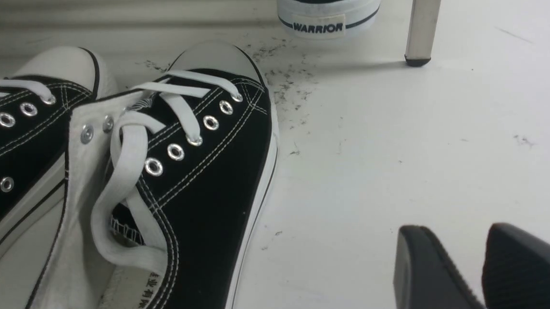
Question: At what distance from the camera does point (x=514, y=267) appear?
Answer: 9.0 centimeters

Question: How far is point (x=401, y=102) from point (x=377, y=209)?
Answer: 11.8 centimeters

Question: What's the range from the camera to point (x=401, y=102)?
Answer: 36.1 centimeters

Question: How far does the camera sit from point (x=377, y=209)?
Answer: 28.2 centimeters

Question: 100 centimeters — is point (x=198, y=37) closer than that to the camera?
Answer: yep

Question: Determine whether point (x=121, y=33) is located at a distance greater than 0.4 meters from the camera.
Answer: yep

